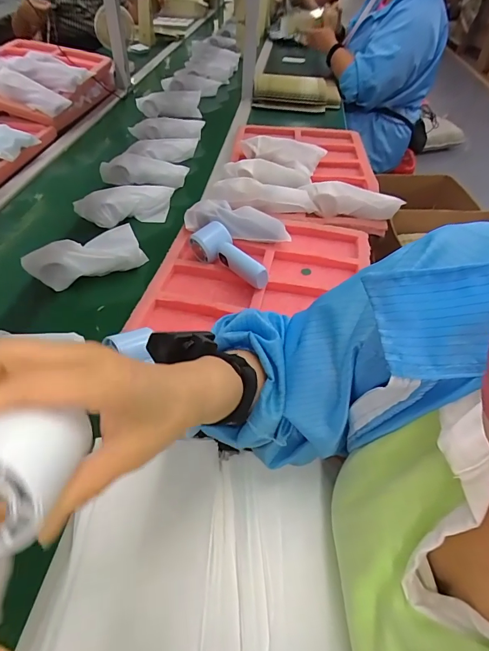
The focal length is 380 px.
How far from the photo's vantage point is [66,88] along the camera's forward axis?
3.244 ft

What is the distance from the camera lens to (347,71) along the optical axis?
120.5 cm

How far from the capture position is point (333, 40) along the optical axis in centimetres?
136.5

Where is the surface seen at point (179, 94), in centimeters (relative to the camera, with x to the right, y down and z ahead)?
(-19.3, -69.1, 109.5)

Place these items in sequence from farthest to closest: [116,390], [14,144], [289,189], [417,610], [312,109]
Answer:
[312,109], [14,144], [289,189], [417,610], [116,390]

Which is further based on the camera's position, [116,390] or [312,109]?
[312,109]

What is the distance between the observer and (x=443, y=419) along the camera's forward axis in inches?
9.16

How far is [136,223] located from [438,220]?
0.95m

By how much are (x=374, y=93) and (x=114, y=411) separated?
55.71 inches

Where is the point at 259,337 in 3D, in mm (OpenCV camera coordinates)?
(14, 11, 366)

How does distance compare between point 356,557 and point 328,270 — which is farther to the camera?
point 328,270

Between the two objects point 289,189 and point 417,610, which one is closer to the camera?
point 417,610

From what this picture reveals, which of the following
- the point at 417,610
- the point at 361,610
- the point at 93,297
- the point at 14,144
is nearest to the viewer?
the point at 417,610

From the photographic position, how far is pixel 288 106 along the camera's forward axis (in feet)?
3.85

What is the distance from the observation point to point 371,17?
1224 mm

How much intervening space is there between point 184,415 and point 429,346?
15.2 centimetres

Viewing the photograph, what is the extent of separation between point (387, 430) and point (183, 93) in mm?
1159

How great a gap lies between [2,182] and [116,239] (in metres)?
0.44

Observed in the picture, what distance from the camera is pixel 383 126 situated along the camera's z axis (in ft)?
4.47

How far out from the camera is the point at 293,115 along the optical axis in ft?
3.84

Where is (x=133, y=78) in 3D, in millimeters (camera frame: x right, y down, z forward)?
(-417, -926, 1364)

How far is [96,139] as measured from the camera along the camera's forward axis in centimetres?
112.0

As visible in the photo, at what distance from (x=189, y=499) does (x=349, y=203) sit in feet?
1.94
